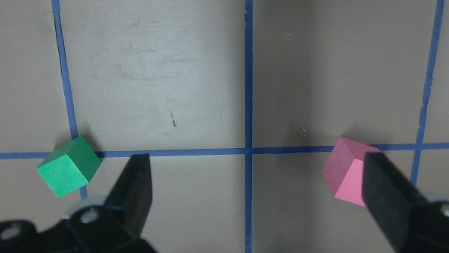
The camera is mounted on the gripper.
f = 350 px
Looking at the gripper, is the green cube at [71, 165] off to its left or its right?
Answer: left
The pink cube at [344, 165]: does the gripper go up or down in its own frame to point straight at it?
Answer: down
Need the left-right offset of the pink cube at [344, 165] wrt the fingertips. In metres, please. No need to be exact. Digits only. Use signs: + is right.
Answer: 0.13
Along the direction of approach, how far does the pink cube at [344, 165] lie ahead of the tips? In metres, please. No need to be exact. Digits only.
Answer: 0.27
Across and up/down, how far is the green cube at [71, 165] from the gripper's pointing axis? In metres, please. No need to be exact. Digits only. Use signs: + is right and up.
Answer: (-0.22, -0.13)
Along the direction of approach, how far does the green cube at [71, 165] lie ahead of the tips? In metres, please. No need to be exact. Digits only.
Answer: 0.26
